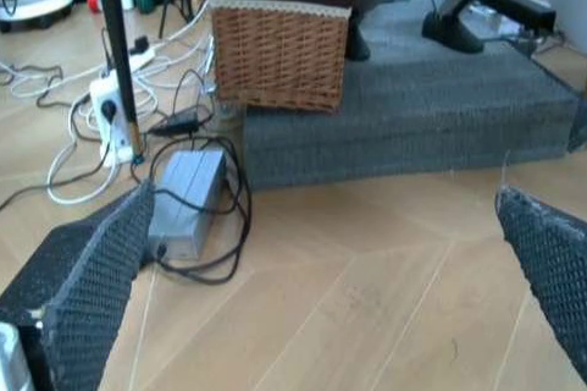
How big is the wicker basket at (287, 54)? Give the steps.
Actual span ≈ 28.2 cm
Opposite edges: (216, 49), (343, 59)
Span in pixels = √((343 - 216)² + (59 - 49)²) = 127 px
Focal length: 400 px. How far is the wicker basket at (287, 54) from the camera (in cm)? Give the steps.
Depth = focal length · actual span / span in pixels = 400 · 28.2 / 127 = 88.8 cm
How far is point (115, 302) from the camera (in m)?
0.10
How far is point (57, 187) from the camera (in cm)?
101.2
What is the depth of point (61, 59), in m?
1.72
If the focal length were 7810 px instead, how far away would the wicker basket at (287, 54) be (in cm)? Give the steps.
Depth = focal length · actual span / span in pixels = 7810 · 28.2 / 127 = 1734.2 cm
